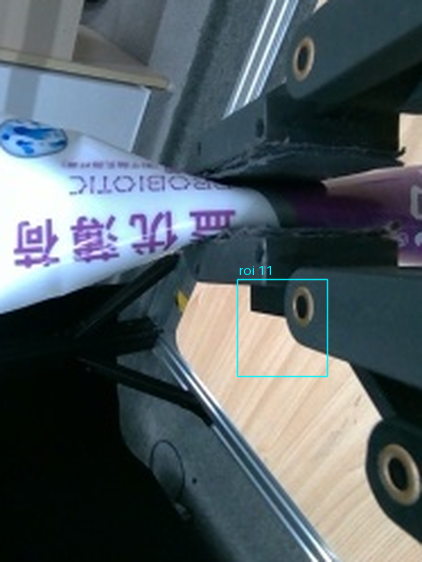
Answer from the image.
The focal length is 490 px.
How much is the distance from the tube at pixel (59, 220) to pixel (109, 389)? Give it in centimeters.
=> Approx. 183.4 centimeters.
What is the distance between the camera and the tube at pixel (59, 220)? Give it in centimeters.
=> Approx. 7.9 centimeters.
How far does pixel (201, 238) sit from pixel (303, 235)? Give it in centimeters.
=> Approx. 2.0 centimeters.
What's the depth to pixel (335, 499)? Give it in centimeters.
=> Approx. 43.4 centimeters.
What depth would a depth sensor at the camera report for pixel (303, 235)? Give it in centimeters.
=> Approx. 7.8 centimeters.
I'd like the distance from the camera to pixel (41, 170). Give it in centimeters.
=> Approx. 7.8 centimeters.
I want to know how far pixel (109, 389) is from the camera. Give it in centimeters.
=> Approx. 183.1 centimeters.
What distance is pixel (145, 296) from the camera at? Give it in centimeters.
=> Approx. 166.7 centimeters.
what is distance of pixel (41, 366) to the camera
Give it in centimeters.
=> Approx. 140.8 centimeters.
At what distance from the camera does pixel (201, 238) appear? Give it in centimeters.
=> Approx. 8.9 centimeters.
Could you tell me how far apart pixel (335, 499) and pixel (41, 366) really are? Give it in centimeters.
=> Approx. 114.2 centimeters.
